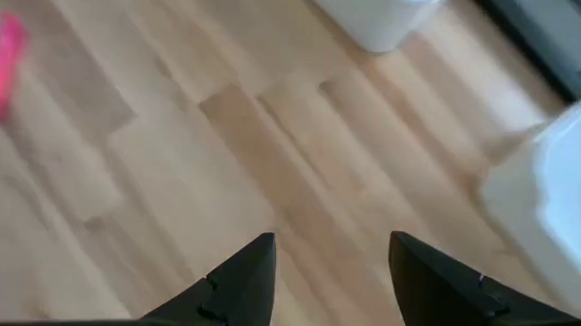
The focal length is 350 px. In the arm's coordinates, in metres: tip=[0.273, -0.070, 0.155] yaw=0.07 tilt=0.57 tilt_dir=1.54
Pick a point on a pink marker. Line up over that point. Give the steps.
Pink marker: pixel (1, 61)
Going straight down, the gripper lands at: (303, 253)
Offset right in the image: about -0.238 m
Offset up in the image: about 0.144 m
Image right, in the arm's axes = (cos(yaw), sin(yaw)) = (cos(0.07), sin(0.07)) = (0.998, 0.070)
Image up, in the arm's axes = (-sin(yaw), cos(yaw)) = (-0.070, 0.998)
Move = offset right * image right + offset up * image up = -0.238 * (0.998, 0.070) + 0.144 * (-0.070, 0.998) = (-0.248, 0.127) m
Target = tip + move = (0.273, -0.070) + (-0.248, 0.127) = (0.025, 0.057) m
Distance to move = sqrt((-0.248)^2 + 0.127^2) = 0.279 m
Already lined up (within 0.02 m)? 0.279 >= 0.02, so no
